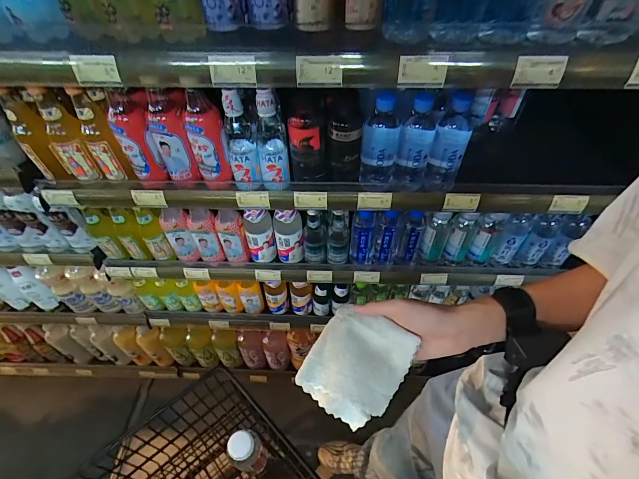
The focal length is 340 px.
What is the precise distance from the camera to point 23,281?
1.013 metres

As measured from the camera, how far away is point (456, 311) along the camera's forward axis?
1.299 ft

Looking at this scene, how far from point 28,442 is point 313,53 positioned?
1689mm

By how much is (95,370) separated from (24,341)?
10.71 inches

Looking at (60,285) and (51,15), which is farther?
(60,285)

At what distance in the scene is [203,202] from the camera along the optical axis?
2.284 feet

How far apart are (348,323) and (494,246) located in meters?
0.510

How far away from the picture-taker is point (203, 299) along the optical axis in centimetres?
104.4

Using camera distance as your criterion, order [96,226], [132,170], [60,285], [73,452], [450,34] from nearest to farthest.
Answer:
1. [450,34]
2. [132,170]
3. [96,226]
4. [60,285]
5. [73,452]

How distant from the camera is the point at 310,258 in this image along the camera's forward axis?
0.845 m

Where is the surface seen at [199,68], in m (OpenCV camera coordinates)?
(-0.176, -0.252, 0.498)

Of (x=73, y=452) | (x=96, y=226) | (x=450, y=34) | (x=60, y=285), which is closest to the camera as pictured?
(x=450, y=34)

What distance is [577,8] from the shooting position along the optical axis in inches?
16.77

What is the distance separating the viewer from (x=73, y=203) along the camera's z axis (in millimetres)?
706

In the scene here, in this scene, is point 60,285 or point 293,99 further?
point 60,285

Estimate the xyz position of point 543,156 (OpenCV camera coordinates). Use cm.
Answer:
(44.4, -16.5, 67.3)

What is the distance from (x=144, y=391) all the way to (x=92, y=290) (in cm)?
74.5

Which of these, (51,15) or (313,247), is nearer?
(51,15)

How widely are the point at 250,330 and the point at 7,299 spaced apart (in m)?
0.773

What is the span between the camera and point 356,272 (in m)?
0.863

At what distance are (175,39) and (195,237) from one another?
442 millimetres

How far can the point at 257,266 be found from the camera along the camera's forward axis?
871 millimetres

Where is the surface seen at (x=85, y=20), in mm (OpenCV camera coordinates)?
(-332, -311, 482)
